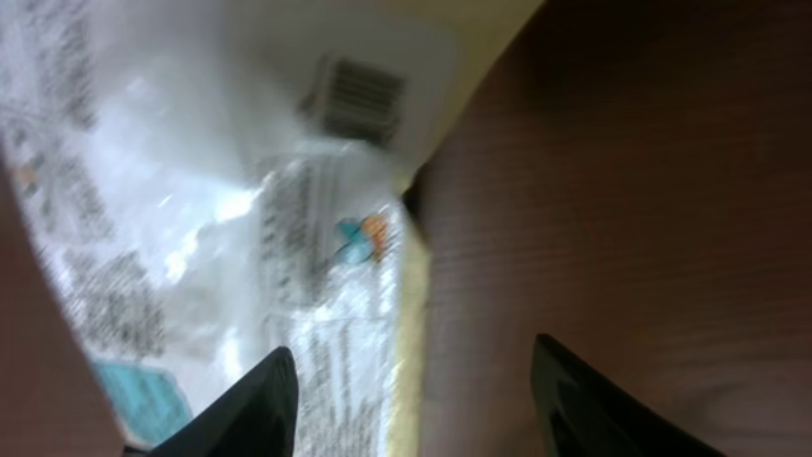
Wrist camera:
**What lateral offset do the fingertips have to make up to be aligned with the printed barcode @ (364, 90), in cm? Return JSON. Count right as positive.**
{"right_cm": -1.2}

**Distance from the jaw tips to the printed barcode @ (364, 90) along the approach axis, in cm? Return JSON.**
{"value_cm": 6.0}

